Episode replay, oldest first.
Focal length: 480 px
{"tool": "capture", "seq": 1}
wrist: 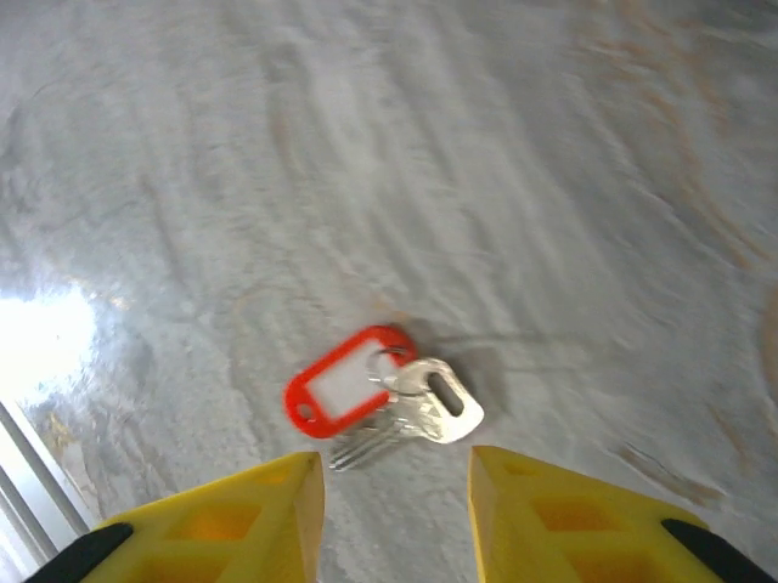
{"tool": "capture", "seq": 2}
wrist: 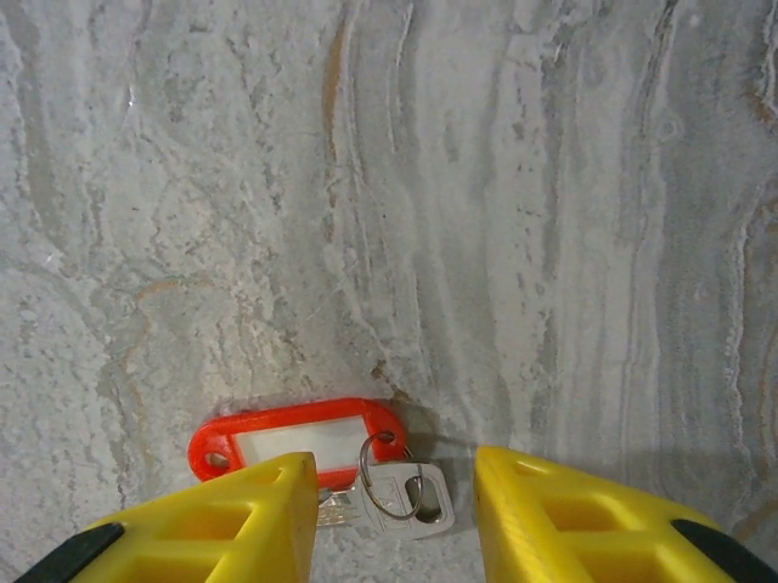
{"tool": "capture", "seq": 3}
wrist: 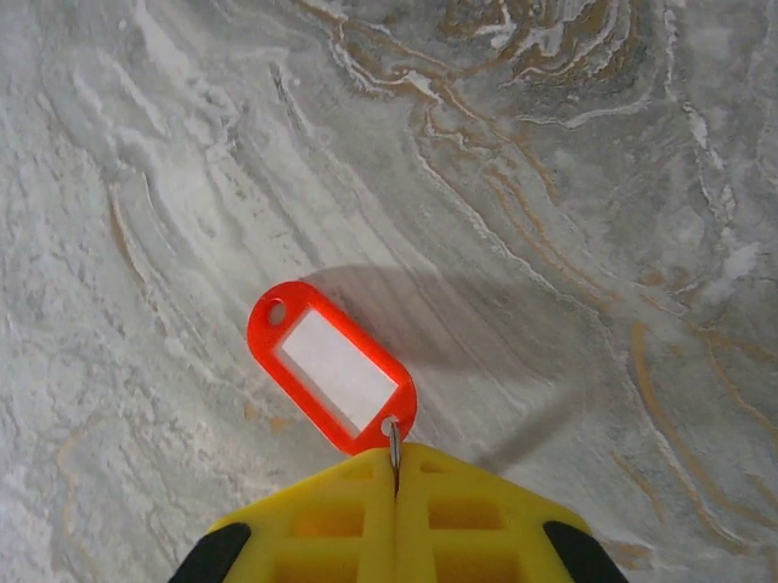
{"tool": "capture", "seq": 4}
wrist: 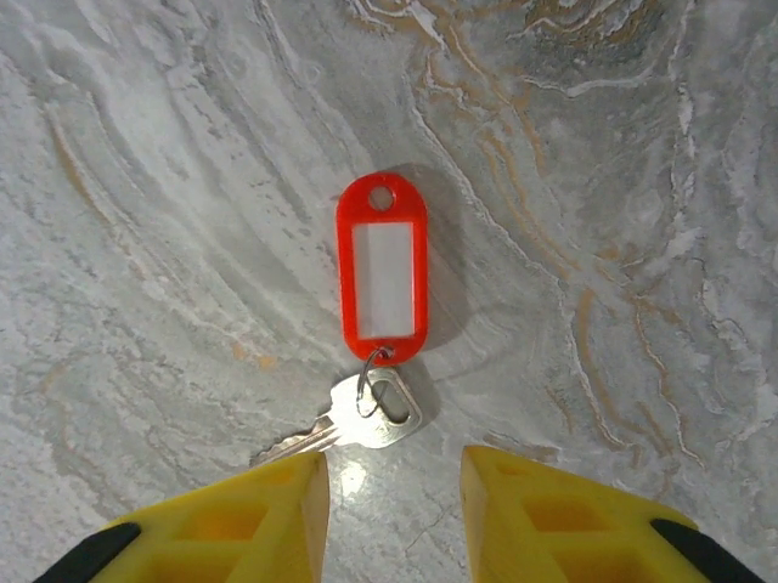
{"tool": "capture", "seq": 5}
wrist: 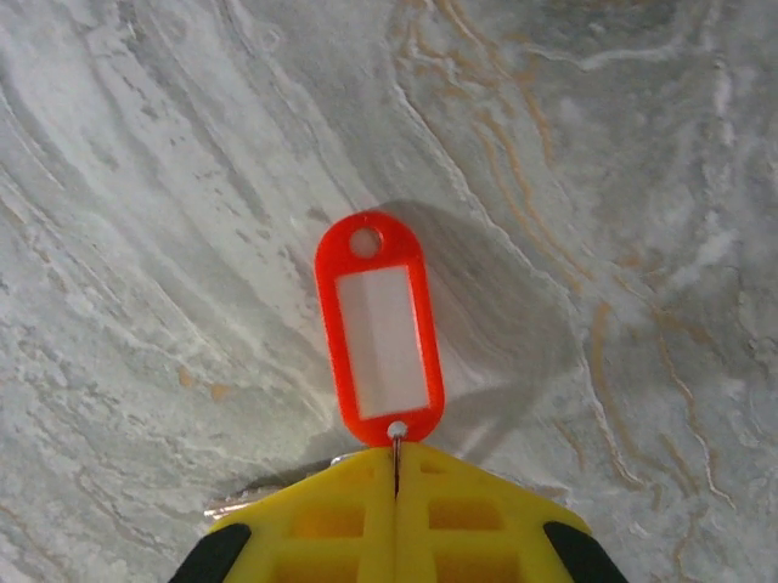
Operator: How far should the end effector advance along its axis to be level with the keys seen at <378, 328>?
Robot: 1.7 centimetres.
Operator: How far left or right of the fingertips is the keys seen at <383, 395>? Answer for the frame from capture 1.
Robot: 0.3 centimetres left.
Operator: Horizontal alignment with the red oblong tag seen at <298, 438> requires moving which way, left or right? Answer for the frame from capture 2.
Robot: Left.
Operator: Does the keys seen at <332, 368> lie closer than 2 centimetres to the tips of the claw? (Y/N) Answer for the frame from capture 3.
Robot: N.
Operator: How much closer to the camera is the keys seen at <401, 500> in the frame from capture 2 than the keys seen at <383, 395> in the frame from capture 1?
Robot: 2.9 centimetres.
